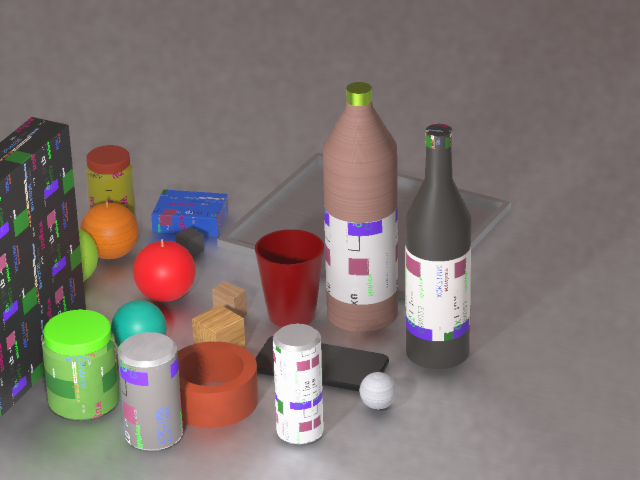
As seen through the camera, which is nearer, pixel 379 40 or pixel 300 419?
pixel 300 419

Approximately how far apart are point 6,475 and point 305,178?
727 mm

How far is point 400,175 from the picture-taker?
2941 millimetres

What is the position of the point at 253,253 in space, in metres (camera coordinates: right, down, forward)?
(-0.086, 0.017, 2.789)

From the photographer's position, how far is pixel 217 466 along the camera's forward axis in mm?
2413

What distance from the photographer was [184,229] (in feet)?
9.309

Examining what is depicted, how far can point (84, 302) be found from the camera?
2.626m

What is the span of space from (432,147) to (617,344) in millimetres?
364

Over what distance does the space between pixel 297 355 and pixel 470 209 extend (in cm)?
57.2

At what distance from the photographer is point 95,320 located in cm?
248.0

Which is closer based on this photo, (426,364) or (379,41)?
(426,364)

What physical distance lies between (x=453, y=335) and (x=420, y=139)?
22.26 inches

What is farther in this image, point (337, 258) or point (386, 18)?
point (386, 18)

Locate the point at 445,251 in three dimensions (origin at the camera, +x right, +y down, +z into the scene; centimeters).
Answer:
(14.4, 1.3, 248.0)

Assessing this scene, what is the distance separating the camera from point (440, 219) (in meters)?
2.466

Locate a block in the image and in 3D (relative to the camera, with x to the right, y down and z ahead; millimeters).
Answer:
(219,327), at (-119, 104, 2570)

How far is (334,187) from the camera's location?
2545 mm

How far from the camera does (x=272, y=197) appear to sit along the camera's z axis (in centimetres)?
290.1
